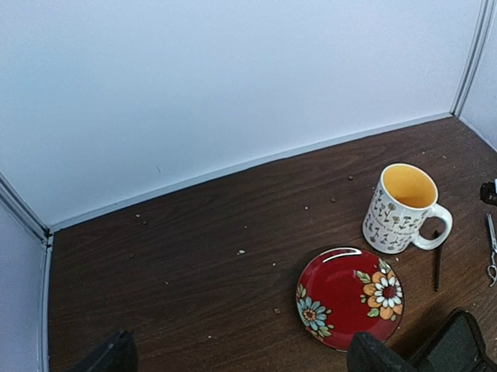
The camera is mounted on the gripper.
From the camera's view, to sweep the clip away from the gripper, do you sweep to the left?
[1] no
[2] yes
1
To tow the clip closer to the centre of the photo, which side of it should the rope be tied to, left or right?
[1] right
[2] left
2
